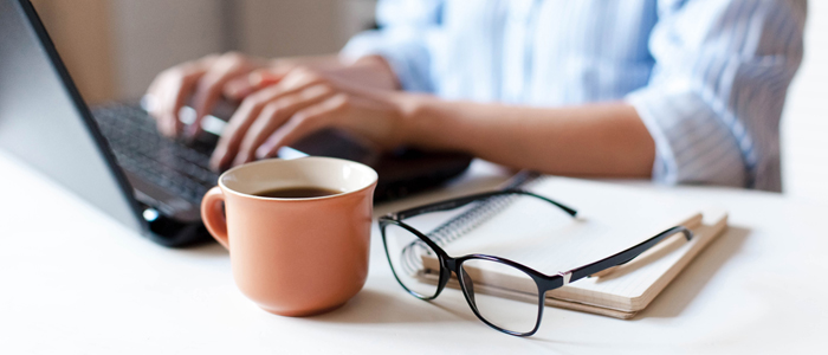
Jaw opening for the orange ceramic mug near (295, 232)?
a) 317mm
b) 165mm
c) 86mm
c
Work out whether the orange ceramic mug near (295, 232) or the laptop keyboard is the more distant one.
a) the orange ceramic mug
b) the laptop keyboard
b
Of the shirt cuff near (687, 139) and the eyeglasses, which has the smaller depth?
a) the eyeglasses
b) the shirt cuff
a
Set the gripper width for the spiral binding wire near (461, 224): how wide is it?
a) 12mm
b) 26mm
a
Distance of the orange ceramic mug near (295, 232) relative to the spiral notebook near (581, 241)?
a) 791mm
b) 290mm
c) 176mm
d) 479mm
c
